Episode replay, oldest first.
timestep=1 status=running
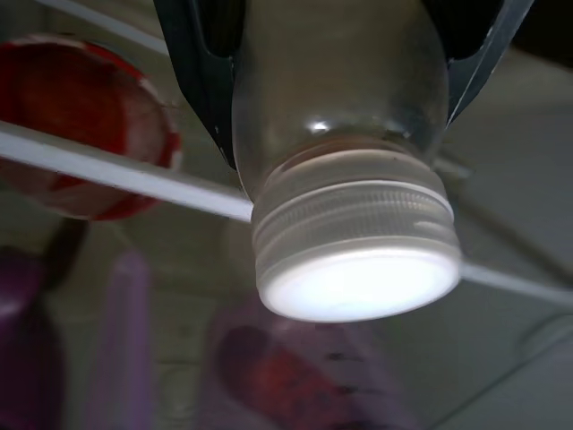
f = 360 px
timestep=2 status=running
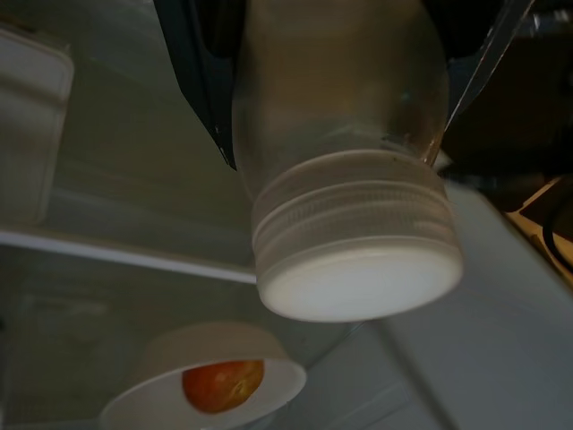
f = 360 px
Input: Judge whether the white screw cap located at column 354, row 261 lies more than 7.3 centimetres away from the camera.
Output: no
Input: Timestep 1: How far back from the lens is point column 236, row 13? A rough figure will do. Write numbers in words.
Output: six centimetres
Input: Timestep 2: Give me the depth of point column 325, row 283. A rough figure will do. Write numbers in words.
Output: six centimetres
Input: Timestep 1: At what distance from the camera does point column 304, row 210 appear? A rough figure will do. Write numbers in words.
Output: six centimetres
